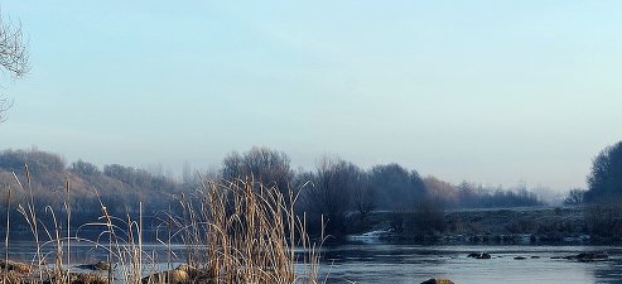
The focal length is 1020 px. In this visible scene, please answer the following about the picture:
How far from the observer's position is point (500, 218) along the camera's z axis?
233ft

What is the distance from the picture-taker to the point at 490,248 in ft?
157

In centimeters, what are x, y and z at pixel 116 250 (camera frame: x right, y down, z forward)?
(-198, 111, 1034)

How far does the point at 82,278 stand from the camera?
14569 mm

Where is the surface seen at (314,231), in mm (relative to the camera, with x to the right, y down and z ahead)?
(223, 5412, 61368)

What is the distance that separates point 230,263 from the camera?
12.0 meters

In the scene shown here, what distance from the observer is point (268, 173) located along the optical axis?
118 feet

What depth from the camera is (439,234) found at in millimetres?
61583

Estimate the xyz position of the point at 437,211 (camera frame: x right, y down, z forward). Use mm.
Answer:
(7965, 4409, 64552)

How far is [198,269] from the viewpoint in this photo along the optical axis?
1315cm

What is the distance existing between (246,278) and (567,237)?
49599mm

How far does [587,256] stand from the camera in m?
36.5

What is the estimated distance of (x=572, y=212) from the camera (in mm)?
73314
